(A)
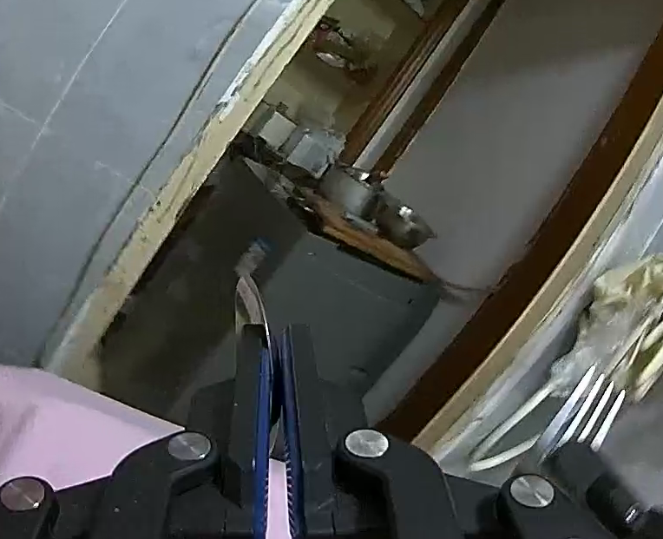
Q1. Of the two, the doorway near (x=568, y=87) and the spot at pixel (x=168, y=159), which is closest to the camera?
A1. spot at pixel (x=168, y=159)

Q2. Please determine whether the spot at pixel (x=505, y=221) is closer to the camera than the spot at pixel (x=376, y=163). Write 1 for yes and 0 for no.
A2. 1

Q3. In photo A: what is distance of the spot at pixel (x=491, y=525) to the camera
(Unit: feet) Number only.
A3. 0.2

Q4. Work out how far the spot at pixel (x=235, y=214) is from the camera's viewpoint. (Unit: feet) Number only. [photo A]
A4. 4.4

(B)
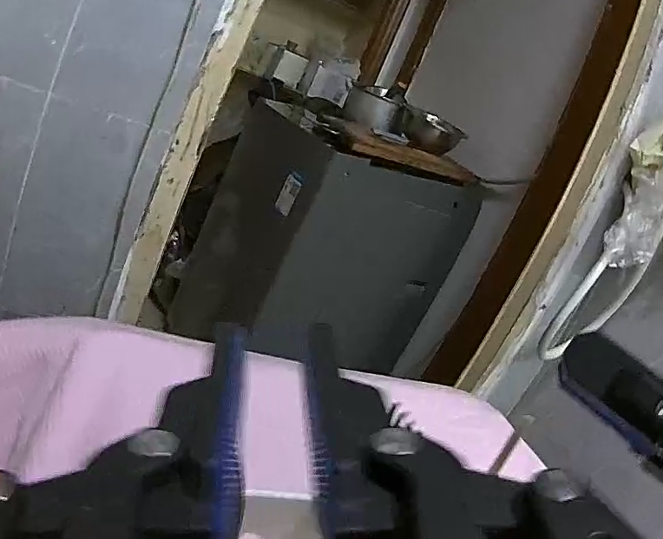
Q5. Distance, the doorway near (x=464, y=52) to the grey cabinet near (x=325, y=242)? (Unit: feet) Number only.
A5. 2.9

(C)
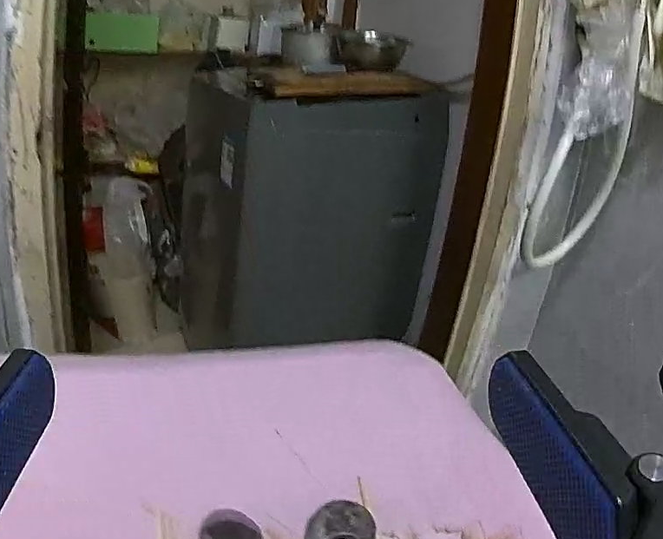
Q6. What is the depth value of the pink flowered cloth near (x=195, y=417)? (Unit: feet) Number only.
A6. 1.2

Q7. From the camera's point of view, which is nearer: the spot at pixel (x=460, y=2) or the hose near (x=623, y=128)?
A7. hose near (x=623, y=128)

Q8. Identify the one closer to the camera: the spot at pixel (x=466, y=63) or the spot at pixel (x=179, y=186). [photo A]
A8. spot at pixel (x=179, y=186)

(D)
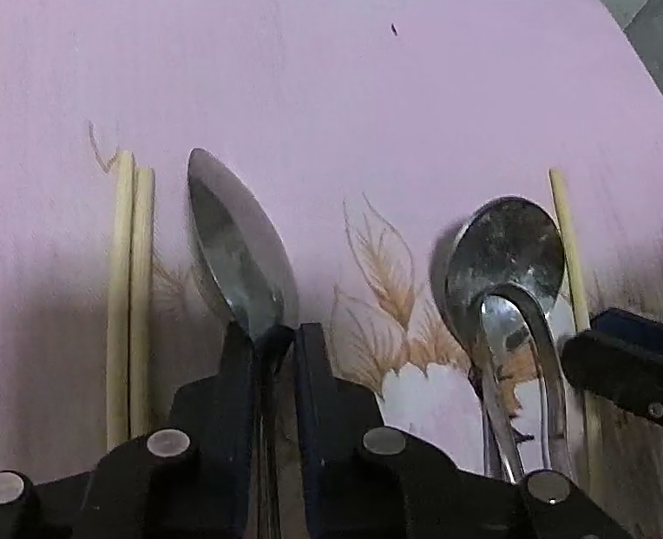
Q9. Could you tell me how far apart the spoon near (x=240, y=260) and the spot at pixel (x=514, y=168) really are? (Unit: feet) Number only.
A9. 0.4

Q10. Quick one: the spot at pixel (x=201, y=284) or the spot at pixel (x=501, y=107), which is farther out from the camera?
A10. spot at pixel (x=501, y=107)

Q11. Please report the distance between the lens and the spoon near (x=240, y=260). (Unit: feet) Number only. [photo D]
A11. 0.4

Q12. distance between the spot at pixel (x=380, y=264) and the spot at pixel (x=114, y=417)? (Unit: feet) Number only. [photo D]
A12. 0.3

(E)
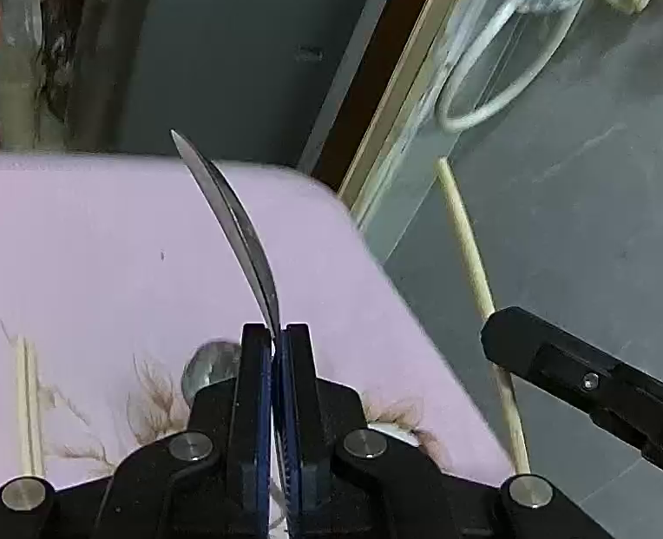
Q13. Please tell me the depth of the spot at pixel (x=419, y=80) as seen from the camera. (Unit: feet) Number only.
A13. 2.6

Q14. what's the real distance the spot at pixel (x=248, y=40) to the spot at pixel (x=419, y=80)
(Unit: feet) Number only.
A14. 1.3

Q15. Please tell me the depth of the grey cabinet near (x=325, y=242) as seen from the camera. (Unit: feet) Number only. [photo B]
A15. 3.9

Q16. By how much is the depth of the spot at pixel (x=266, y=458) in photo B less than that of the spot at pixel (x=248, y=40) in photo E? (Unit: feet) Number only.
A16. 2.1

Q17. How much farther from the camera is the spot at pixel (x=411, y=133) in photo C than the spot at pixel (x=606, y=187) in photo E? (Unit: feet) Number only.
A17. 1.5

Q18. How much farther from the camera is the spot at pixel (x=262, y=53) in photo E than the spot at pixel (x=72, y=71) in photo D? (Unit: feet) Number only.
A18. 3.0

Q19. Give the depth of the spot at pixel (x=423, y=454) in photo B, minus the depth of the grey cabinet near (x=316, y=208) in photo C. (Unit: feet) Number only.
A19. -3.4

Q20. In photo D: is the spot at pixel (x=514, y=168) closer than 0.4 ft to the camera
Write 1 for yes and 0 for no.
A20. 0

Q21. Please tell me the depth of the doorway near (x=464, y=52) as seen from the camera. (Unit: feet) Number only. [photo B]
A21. 5.2

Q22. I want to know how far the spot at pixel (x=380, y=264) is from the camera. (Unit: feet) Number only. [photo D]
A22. 0.5

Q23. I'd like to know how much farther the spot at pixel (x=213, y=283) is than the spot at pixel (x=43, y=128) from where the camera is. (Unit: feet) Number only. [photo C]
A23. 2.4

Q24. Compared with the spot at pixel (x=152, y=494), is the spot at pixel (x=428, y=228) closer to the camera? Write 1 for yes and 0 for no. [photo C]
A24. 0

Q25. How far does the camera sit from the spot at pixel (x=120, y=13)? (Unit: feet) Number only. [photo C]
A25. 4.7

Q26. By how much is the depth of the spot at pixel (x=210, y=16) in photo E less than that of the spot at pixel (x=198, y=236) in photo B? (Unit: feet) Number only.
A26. 2.4

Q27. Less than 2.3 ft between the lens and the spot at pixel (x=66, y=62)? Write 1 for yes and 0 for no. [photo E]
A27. 0

